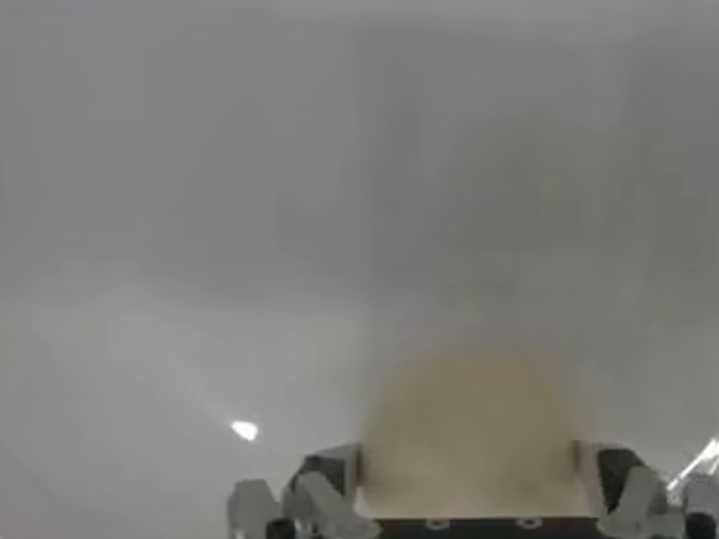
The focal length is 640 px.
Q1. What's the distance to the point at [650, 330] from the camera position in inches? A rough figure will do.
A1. Approx. 9 in

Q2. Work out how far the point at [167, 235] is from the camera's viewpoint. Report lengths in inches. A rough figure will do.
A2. Approx. 9 in

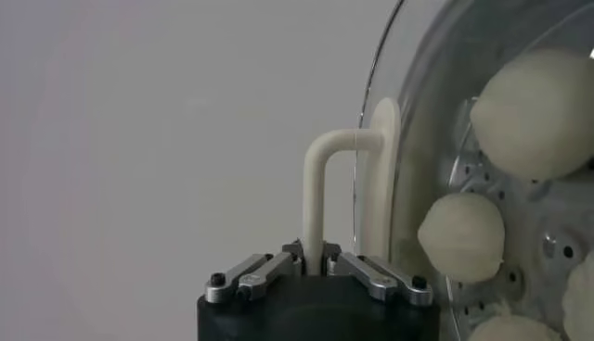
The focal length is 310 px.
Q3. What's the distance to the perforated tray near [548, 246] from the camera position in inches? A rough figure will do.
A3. Approx. 8 in

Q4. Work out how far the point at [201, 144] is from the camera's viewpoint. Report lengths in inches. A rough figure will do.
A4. Approx. 20 in

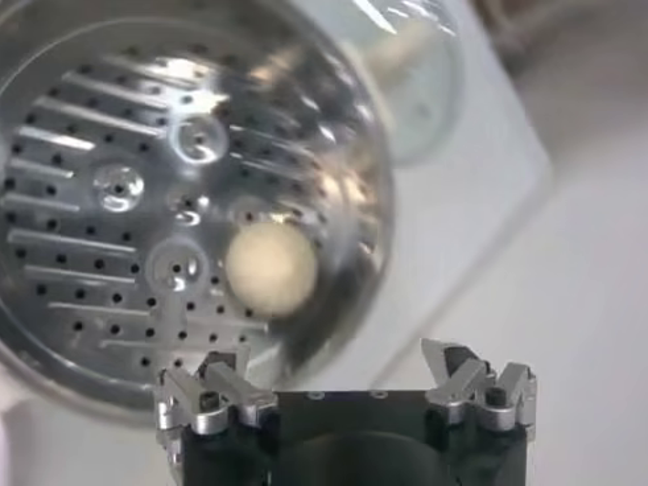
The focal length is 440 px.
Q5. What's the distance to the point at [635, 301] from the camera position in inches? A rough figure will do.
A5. Approx. 19 in

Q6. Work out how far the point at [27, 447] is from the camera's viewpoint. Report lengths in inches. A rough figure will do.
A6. Approx. 16 in

